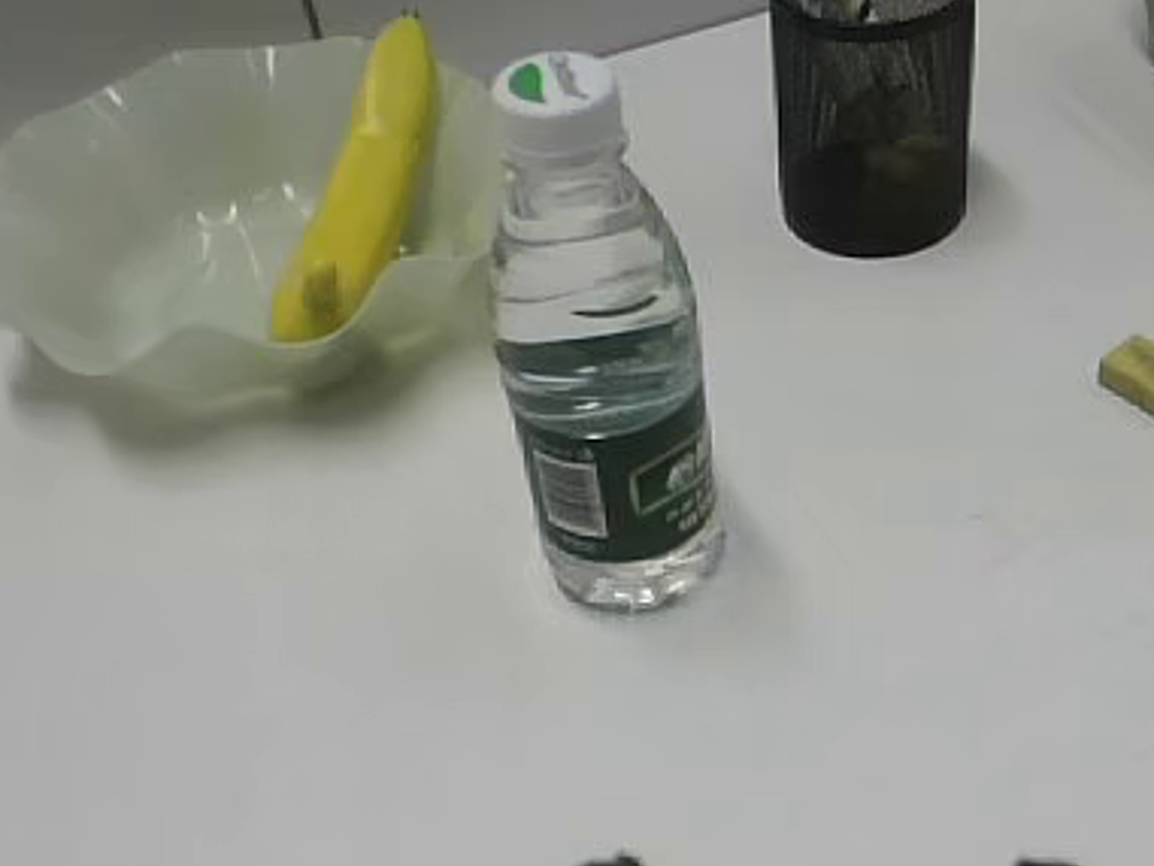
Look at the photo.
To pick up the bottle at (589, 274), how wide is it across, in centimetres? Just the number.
5.5
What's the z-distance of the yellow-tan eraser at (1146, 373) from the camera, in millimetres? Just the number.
525
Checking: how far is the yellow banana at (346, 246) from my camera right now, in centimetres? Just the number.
54.8
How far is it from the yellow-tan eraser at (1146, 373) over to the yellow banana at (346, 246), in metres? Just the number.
0.293
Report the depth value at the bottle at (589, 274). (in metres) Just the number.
0.389
